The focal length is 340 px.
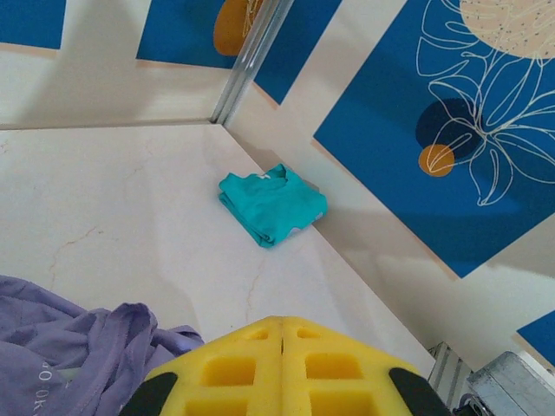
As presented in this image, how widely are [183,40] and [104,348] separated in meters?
0.553

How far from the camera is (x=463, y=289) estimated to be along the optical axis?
64.2cm

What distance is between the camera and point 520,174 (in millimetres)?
550

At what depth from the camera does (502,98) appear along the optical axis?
1.779 feet

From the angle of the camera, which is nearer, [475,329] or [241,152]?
[475,329]

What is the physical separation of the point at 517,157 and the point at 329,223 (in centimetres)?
37.6

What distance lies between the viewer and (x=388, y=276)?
72.4 centimetres

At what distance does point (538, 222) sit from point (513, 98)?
0.204 meters

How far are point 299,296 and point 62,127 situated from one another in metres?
0.513

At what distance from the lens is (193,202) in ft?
2.002

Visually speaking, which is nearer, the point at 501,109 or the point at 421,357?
the point at 501,109

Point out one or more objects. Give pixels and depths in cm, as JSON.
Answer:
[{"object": "teal garment", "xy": [270, 204], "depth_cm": 64.6}]

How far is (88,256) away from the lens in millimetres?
438

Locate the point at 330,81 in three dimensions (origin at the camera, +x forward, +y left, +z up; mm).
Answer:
(704, -109, 262)

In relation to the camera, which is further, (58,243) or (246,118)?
(246,118)

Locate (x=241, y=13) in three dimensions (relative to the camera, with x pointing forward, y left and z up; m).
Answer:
(0.690, 0.074, 0.396)

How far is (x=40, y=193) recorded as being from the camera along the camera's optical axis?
46.5 centimetres

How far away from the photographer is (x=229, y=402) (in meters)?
0.060
